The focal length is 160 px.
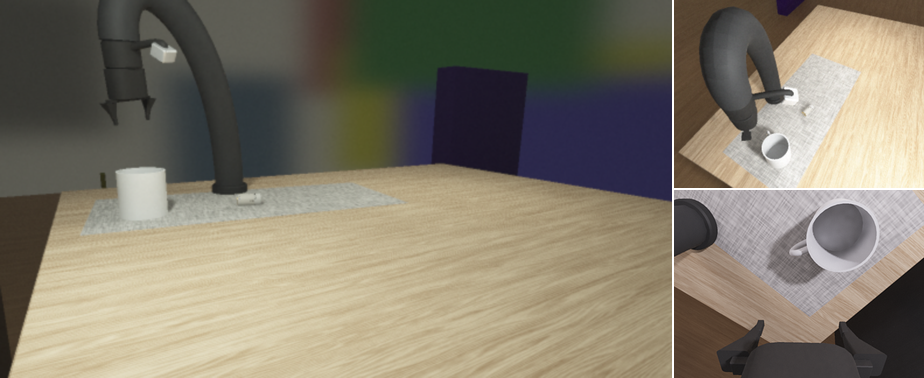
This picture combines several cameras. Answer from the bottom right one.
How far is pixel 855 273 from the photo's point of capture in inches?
12.39

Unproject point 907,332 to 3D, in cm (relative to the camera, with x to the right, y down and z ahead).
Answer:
(26.2, 11.8, 39.5)

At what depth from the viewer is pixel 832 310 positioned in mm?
365

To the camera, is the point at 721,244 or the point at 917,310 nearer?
the point at 721,244

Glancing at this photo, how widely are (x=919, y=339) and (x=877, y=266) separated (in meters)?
0.20

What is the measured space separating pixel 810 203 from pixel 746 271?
186mm

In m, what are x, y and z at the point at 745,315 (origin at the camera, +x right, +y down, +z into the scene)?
(-0.135, 0.078, 0.409)

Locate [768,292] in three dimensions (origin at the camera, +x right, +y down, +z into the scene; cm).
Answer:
(-6.9, 1.9, 36.6)

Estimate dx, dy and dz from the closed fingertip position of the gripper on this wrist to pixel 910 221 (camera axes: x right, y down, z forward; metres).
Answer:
(0.175, -0.137, 0.103)

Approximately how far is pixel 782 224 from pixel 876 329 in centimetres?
40.6

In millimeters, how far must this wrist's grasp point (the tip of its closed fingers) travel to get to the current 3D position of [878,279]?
223

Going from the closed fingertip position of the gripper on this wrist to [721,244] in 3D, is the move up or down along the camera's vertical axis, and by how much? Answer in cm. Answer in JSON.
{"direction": "up", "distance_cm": 11.7}

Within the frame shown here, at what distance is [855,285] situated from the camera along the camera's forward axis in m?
0.33

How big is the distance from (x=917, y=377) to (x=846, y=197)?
36.1 cm

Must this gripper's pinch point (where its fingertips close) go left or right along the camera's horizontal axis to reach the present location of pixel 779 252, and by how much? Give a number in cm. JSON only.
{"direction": "left", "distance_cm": 3.9}

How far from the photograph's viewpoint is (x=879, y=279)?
0.31 metres

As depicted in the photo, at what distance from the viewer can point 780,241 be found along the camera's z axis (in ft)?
1.00

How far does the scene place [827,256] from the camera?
264 mm

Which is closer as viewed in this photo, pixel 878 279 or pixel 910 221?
pixel 910 221

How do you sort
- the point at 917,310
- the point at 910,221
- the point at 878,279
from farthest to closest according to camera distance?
1. the point at 917,310
2. the point at 878,279
3. the point at 910,221

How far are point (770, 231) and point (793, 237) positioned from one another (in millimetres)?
43

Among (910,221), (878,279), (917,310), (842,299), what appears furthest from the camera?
(917,310)

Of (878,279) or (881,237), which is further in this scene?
(878,279)

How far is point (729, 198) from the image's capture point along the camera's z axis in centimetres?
28.3

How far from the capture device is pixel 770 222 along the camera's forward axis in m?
0.29

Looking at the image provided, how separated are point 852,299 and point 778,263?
6.79 inches

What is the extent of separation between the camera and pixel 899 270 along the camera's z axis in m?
0.30
